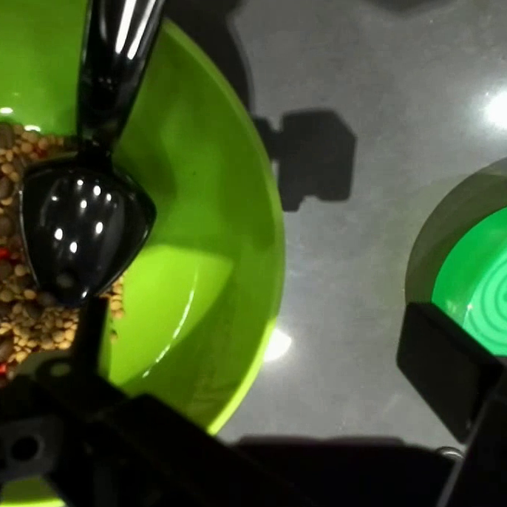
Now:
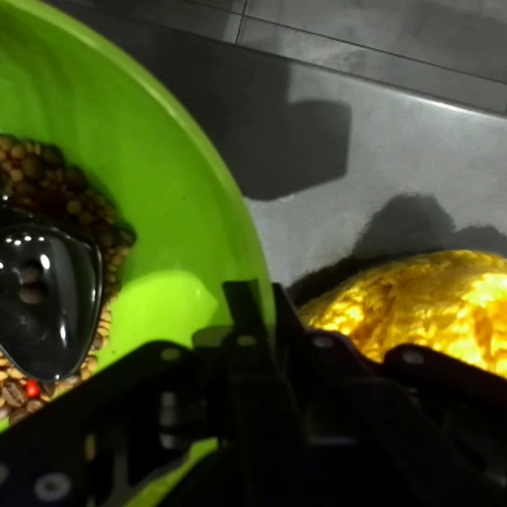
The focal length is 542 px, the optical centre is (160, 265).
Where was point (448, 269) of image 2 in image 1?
out of view
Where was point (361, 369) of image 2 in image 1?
on the gripper
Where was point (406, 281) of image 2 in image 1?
out of view
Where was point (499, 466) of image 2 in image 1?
on the gripper
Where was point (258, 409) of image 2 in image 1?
on the gripper
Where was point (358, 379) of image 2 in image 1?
on the gripper
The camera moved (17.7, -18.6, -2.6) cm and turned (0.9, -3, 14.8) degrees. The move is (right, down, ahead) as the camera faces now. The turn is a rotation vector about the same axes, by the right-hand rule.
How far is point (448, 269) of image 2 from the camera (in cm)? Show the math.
Same point in image 1: out of view, so can't triangulate
Depth ≈ 21.8 cm
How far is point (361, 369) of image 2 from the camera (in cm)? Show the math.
Same point in image 1: it moves with the camera, so can't triangulate
Depth ≈ 11.6 cm
